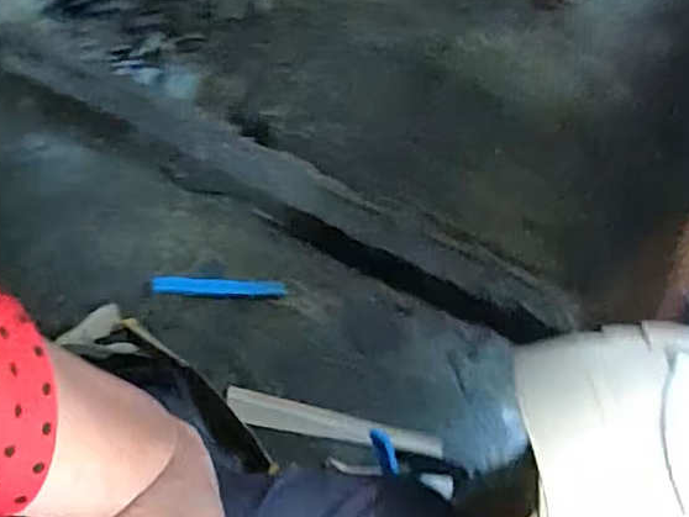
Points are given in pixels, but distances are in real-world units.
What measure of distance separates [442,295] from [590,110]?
2.034ft

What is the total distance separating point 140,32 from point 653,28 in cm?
111.3

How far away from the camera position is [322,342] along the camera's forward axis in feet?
3.649

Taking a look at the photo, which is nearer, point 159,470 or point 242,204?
point 159,470

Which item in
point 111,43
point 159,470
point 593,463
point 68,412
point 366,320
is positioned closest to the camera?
point 68,412

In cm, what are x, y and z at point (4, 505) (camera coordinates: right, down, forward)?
(-11.4, 8.3, 22.3)

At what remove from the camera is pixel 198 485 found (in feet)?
0.954

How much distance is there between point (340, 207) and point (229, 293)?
0.230m

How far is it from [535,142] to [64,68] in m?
0.913

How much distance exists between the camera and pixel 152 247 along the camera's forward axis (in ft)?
3.749

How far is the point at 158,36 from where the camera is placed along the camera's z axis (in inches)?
61.92

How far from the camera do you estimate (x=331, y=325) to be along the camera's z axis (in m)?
1.126

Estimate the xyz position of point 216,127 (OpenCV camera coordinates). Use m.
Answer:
(-0.214, -0.214, 1.171)

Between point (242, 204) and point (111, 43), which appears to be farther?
point (111, 43)

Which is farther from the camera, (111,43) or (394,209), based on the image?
(111,43)

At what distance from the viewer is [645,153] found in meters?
1.425

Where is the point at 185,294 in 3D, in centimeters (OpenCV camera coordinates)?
(-25.0, 5.7, 109.6)

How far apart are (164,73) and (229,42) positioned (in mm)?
197

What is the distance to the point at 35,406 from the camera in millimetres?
224

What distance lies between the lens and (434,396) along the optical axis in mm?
1082

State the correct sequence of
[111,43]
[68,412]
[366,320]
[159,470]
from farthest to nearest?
[111,43] > [366,320] > [159,470] > [68,412]

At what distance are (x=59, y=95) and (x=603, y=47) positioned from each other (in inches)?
45.78

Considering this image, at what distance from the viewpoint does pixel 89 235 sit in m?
1.133
